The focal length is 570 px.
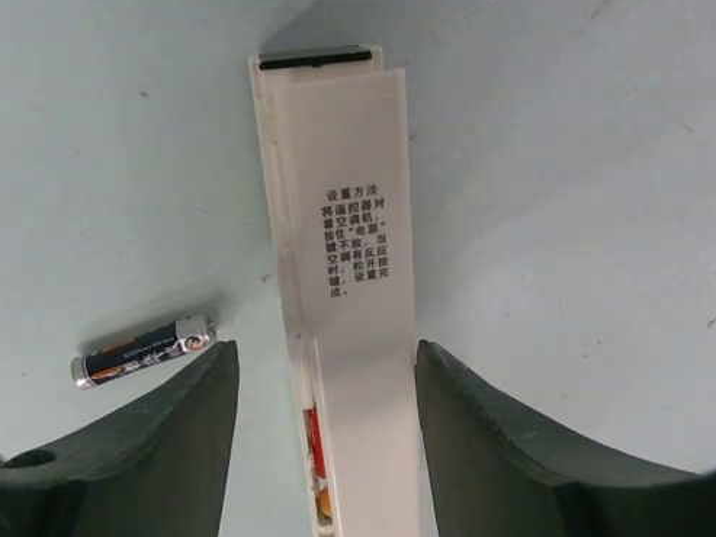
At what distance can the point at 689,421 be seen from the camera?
210 millimetres

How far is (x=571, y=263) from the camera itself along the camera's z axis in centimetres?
17.7

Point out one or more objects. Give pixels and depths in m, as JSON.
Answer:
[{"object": "remote control", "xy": [346, 228], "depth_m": 0.133}, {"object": "table", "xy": [586, 112], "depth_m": 0.159}]

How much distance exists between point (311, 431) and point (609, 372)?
0.105 meters

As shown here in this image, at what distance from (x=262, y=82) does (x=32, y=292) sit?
88mm

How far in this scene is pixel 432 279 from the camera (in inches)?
6.77

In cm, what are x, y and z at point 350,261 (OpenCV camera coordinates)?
(-0.2, -0.1, 13.6)

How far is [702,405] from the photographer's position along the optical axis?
0.207 meters

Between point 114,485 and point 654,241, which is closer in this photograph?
point 114,485

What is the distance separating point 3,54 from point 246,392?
11.3 cm

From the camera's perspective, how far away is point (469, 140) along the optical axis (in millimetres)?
157

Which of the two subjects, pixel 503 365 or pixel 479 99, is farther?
pixel 503 365

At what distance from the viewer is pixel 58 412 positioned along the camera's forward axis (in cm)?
17.1

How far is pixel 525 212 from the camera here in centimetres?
16.8

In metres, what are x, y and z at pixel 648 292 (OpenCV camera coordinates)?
(0.093, 0.008, 0.185)

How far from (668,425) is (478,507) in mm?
158

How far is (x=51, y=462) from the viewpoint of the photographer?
0.230 ft

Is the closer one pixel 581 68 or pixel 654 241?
pixel 581 68
